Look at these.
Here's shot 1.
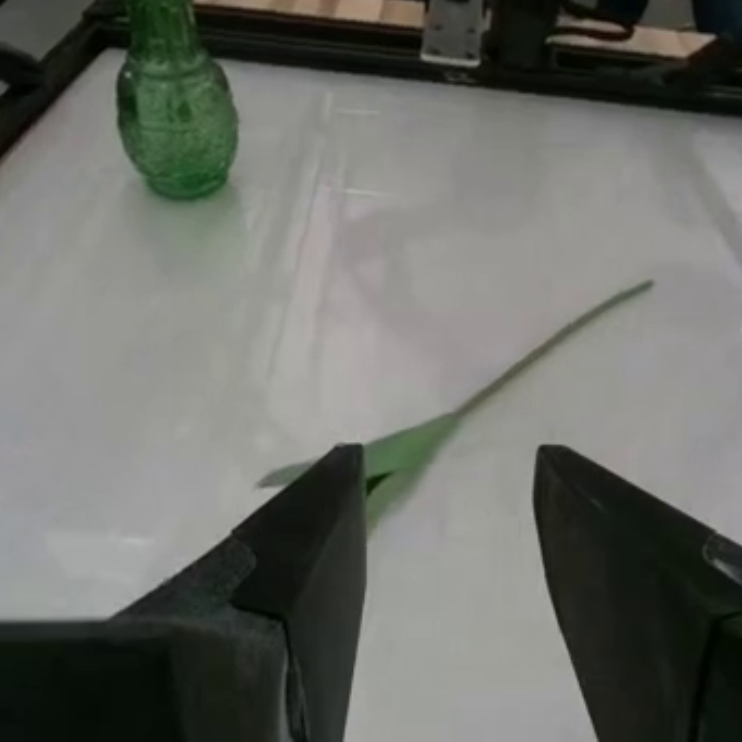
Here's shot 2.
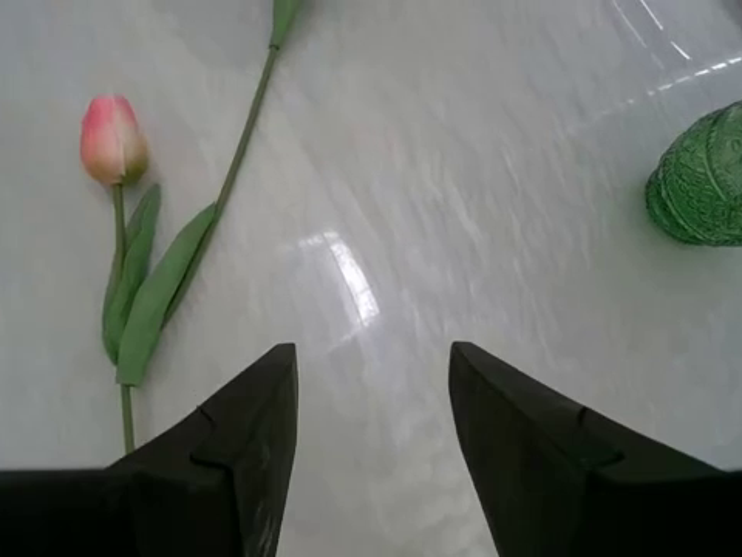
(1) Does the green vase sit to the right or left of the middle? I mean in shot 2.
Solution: right
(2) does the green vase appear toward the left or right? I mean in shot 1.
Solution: left
